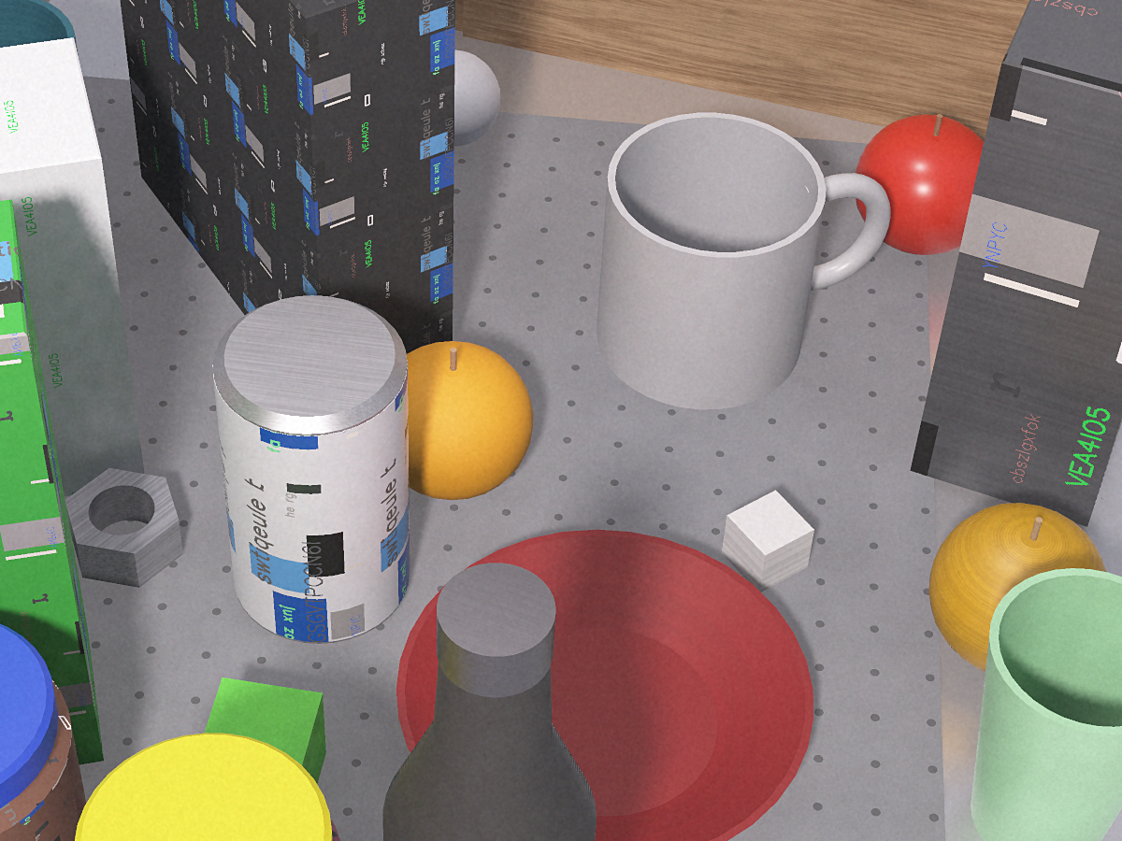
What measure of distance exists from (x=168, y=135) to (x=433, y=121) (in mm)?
167

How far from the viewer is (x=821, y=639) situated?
874 millimetres

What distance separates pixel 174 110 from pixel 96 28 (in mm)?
176

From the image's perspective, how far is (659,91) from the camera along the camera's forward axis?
1093 mm

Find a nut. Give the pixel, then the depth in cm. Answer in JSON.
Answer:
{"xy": [118, 506], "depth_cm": 89.3}

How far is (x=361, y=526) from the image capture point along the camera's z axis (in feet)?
2.680

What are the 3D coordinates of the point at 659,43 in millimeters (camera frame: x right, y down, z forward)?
(46, -175, 1085)

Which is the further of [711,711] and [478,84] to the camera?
[478,84]

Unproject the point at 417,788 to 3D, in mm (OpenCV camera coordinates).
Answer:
(-39, 99, 631)

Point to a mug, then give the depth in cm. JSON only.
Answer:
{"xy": [712, 300], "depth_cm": 90.6}

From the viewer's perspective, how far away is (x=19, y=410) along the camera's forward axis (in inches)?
27.12

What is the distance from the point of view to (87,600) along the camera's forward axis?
0.872 metres

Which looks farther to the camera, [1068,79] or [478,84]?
[478,84]

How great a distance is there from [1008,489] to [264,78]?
12.97 inches

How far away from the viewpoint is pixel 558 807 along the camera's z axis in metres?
0.631

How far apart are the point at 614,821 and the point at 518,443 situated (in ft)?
0.515

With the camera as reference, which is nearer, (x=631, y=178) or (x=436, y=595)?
(x=436, y=595)

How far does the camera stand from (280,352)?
794mm

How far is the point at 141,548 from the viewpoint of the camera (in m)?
0.865
